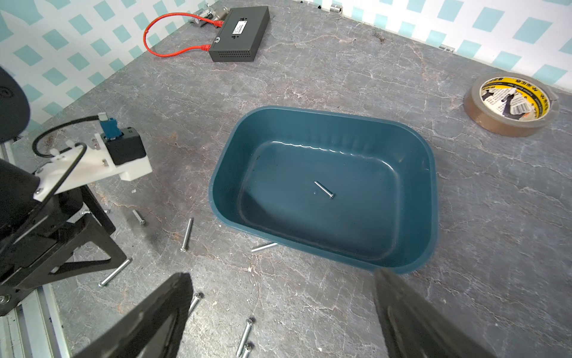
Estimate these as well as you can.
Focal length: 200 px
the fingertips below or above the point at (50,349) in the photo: above
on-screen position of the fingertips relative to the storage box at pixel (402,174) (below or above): below
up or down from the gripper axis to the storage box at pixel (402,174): down
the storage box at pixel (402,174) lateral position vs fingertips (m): right by 0.161
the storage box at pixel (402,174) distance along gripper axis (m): 0.180
